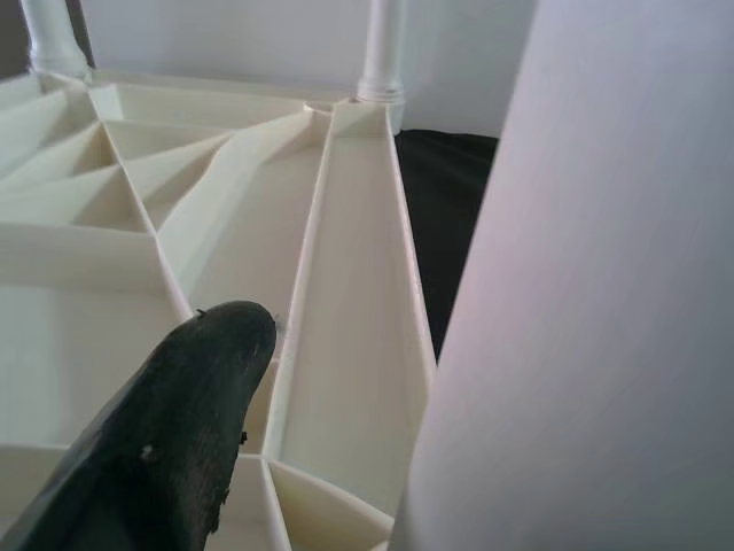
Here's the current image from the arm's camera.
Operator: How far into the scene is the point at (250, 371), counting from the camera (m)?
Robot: approximately 0.082m
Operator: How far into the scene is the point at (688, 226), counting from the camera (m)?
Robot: approximately 0.066m
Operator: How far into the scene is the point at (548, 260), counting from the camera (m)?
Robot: approximately 0.082m
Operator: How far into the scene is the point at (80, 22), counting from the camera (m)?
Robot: approximately 0.462m
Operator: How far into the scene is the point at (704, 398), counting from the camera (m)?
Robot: approximately 0.069m
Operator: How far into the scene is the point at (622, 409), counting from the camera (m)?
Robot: approximately 0.074m
